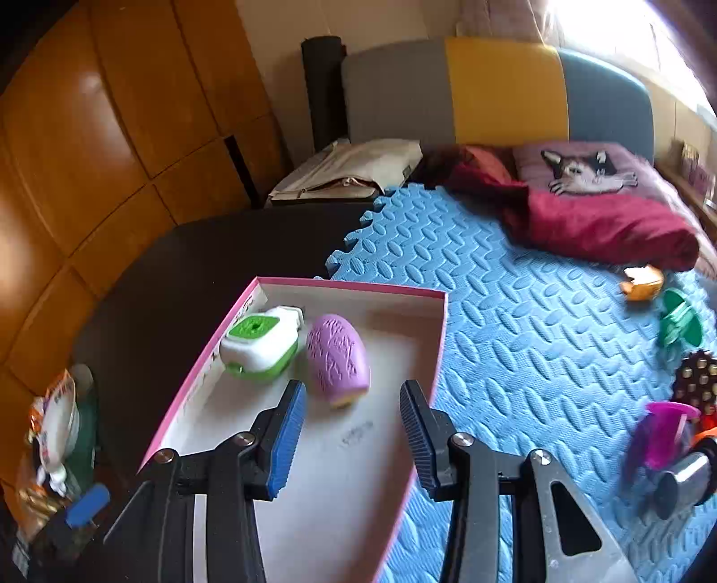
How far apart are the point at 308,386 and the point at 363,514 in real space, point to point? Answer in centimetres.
10.4 cm

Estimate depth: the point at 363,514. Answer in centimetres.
13.6 cm

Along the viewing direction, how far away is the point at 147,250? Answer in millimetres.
650 mm

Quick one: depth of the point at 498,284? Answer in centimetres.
23.2 cm

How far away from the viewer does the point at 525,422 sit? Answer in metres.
0.149 m

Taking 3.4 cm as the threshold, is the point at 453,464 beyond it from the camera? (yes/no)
Yes

